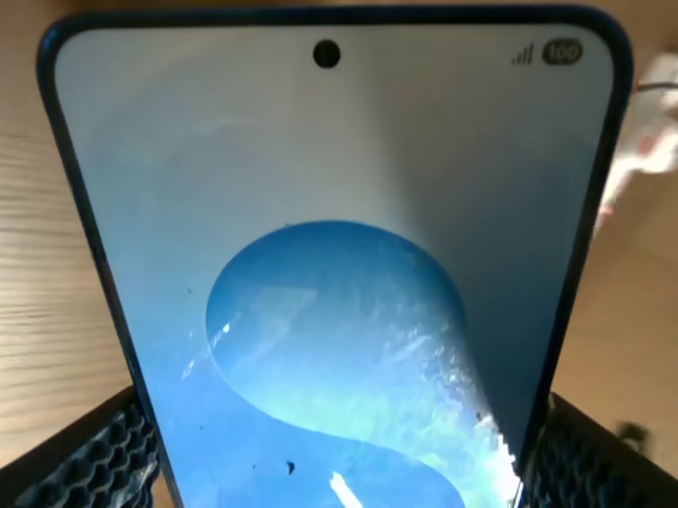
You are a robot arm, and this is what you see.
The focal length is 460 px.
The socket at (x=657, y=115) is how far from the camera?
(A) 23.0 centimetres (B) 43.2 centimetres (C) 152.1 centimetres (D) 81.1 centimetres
B

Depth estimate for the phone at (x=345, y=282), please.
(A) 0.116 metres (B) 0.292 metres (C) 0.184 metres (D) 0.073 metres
D

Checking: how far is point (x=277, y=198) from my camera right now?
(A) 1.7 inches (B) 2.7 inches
B

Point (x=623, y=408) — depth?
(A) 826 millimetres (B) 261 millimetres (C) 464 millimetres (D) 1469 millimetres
A

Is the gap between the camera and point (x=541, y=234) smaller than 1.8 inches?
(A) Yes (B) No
B

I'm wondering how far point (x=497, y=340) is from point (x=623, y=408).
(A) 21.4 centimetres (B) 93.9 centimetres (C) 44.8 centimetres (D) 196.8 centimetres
B

